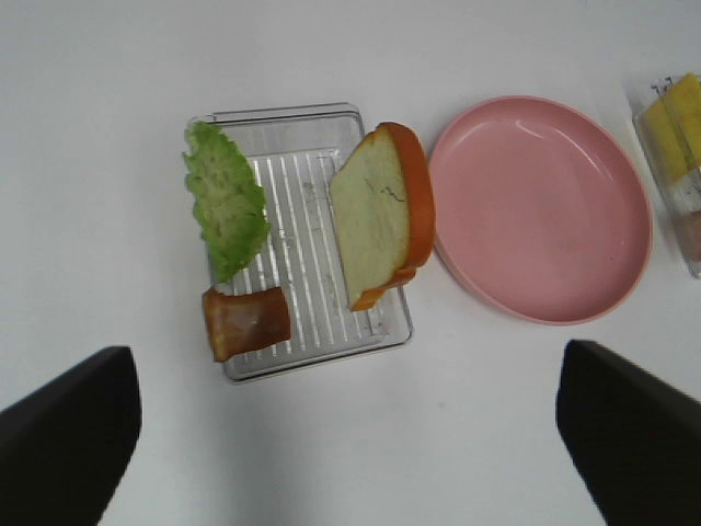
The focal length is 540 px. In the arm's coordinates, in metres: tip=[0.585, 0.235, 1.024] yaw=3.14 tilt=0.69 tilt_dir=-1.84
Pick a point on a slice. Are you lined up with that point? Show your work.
Slice: pixel (380, 189)
Where the gripper would land, going straight down: (252, 398)
Offset right in the image: about 0.068 m
Offset up in the image: about 0.129 m
Image right, in the arm's axes = (cos(yaw), sin(yaw)) = (cos(3.14), sin(3.14)) = (-1.000, 0.002)
Image up, in the arm's axes = (-sin(yaw), cos(yaw)) = (-0.002, -1.000)
Move = offset right * image right + offset up * image up = 0.068 * (-1.000, 0.002) + 0.129 * (-0.002, -1.000) = (-0.068, -0.129) m
Target = tip + move = (0.585, 0.235) + (-0.068, -0.129) = (0.517, 0.106) m
Length of the move = sqrt((-0.068)^2 + (-0.129)^2) = 0.146 m
Lined up (within 0.02 m)? 0.146 >= 0.02, so no
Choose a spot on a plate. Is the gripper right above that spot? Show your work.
Plate: pixel (543, 227)
Where the gripper would land, going straight down: (252, 398)
Offset right in the image: about 0.250 m
Offset up in the image: about 0.149 m
Image right, in the arm's axes = (cos(yaw), sin(yaw)) = (cos(3.14), sin(3.14)) = (-1.000, 0.002)
Image up, in the arm's axes = (-sin(yaw), cos(yaw)) = (-0.002, -1.000)
Move = offset right * image right + offset up * image up = 0.250 * (-1.000, 0.002) + 0.149 * (-0.002, -1.000) = (-0.250, -0.148) m
Target = tip + move = (0.585, 0.235) + (-0.250, -0.148) = (0.335, 0.087) m
Length of the move = sqrt((-0.250)^2 + (-0.148)^2) = 0.291 m
Lined up (within 0.02 m)? 0.291 >= 0.02, so no
